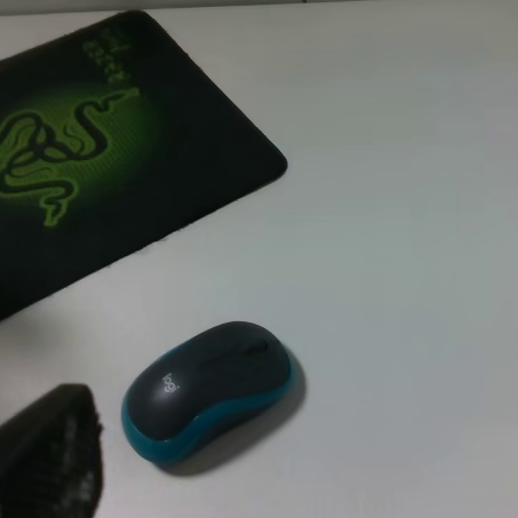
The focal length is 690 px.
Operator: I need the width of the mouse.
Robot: 0.054 meters.
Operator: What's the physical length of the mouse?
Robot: 0.097 meters.
